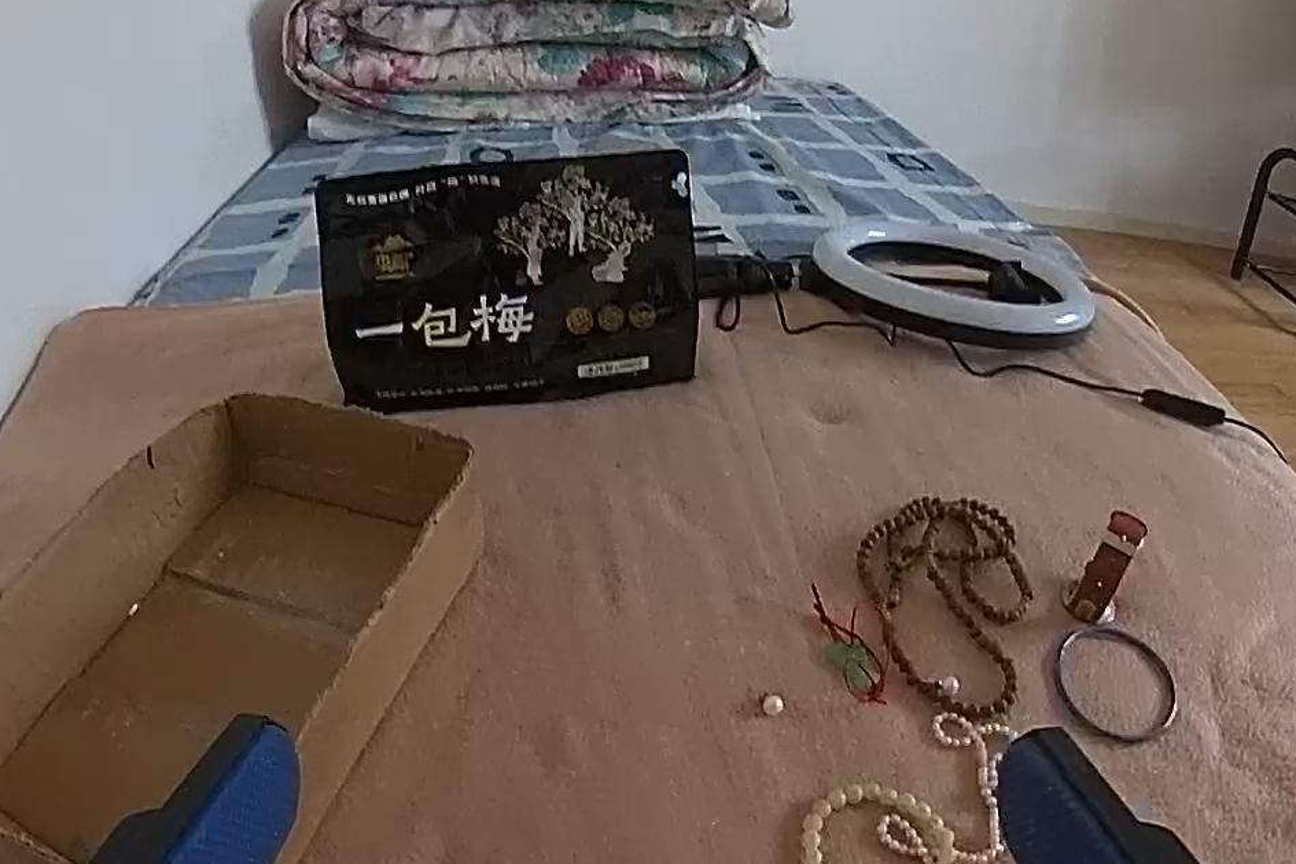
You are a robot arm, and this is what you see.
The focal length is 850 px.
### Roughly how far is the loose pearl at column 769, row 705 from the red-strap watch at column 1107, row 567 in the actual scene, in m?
0.177 m

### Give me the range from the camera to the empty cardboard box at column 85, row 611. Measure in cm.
34.3 cm

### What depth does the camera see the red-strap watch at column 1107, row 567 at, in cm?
36.0 cm

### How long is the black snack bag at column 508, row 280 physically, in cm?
23.7 cm

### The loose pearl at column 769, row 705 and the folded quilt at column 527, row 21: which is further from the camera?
the folded quilt

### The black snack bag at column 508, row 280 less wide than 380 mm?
yes

